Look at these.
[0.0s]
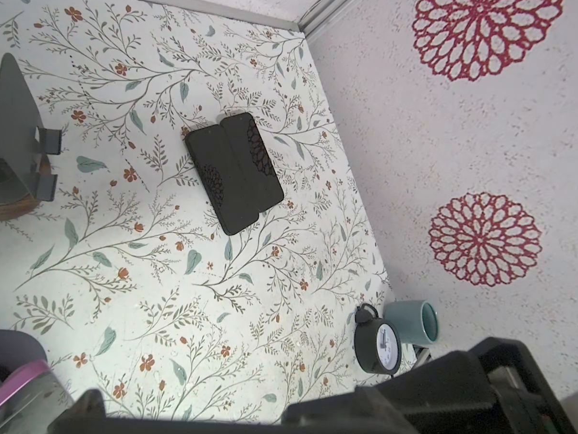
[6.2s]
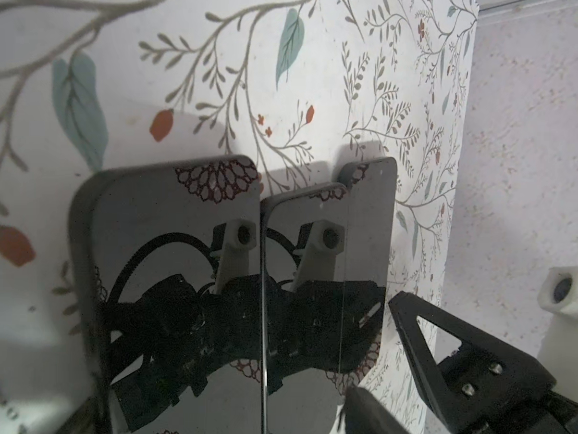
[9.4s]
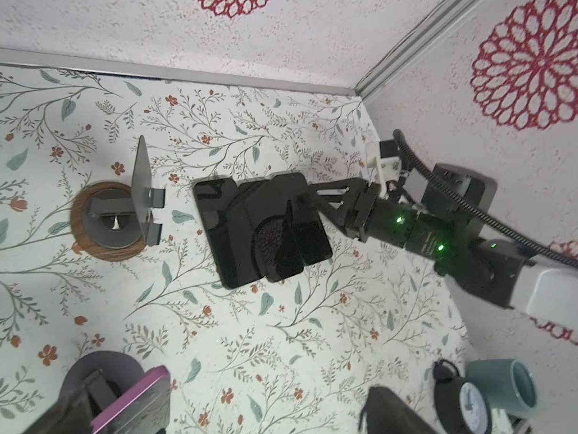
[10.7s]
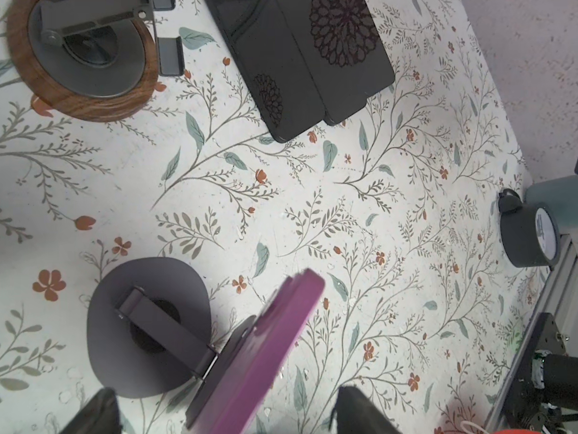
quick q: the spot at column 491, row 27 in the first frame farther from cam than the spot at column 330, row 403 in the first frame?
yes
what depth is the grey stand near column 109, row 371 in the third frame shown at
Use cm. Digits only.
30.1
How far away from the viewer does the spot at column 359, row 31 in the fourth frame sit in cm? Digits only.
38.8
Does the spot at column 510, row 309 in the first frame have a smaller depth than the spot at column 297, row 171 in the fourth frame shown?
no
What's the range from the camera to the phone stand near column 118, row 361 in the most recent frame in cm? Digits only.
18.3
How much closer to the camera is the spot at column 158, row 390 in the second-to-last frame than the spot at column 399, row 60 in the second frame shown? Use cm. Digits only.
3.2
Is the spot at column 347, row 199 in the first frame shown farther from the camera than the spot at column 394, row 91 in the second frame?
yes
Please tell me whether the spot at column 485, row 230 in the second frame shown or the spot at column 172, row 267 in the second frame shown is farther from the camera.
spot at column 485, row 230 in the second frame shown
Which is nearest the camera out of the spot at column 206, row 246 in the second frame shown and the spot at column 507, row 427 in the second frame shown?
spot at column 206, row 246 in the second frame shown
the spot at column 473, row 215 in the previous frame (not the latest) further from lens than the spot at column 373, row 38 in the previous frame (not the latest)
no
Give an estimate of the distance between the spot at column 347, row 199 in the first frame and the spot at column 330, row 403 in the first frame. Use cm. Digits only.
59.0
